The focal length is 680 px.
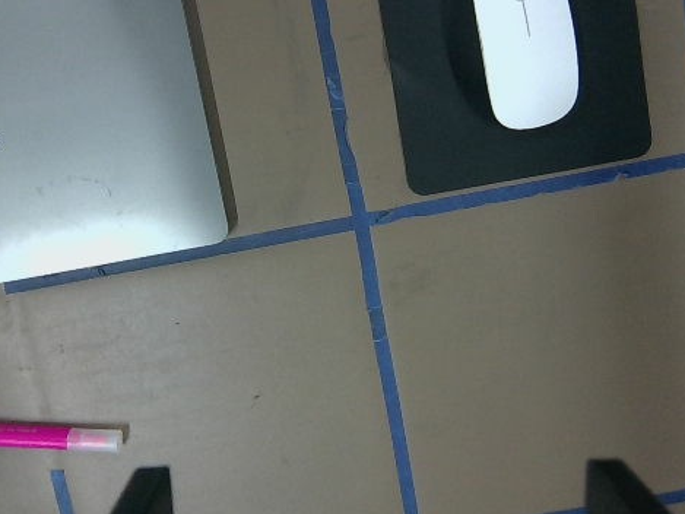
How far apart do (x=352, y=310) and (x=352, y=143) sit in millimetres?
114

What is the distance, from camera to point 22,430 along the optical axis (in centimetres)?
47.7

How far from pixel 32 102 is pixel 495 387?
368 mm

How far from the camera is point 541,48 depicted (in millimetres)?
419

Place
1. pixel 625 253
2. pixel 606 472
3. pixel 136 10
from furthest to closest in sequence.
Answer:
pixel 625 253
pixel 136 10
pixel 606 472

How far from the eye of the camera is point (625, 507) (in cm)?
12.8

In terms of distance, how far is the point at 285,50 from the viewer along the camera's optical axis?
1.442 feet

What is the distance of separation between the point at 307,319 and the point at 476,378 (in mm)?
127

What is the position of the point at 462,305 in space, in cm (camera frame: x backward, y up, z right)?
(-47.4, -3.4, 8.3)

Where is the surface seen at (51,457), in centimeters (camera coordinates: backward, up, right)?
(-48.8, -14.4, -20.9)

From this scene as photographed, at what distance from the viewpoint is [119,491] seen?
494 millimetres

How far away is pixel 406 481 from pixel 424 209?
197mm

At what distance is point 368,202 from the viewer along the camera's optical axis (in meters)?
0.459

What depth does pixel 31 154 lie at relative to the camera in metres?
0.440

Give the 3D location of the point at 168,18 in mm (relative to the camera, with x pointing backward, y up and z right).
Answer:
(-428, 153, -111)

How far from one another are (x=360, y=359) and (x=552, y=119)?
206mm

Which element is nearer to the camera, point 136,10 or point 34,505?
point 136,10

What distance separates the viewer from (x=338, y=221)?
0.461 meters

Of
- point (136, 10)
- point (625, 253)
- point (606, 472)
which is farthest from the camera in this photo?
point (625, 253)

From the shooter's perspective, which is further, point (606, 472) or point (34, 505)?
point (34, 505)

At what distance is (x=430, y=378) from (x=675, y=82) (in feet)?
0.846

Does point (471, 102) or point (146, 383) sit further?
point (146, 383)

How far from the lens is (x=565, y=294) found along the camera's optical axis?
1.555 feet
